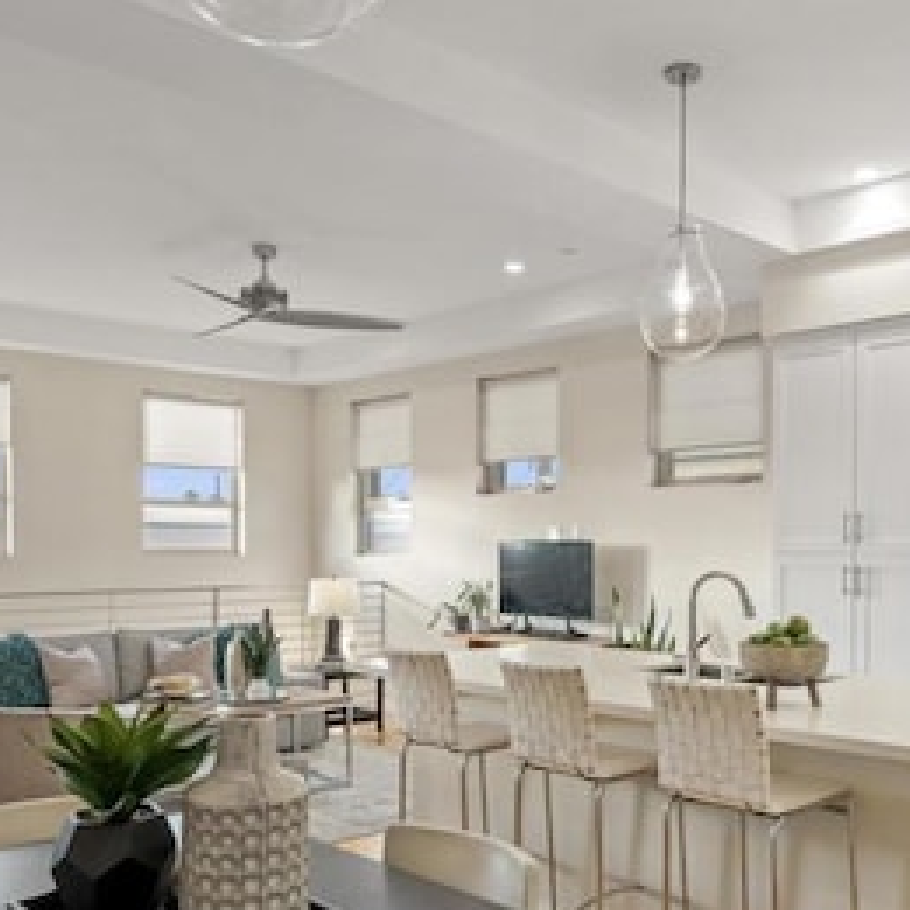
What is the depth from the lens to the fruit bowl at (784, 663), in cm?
307.0
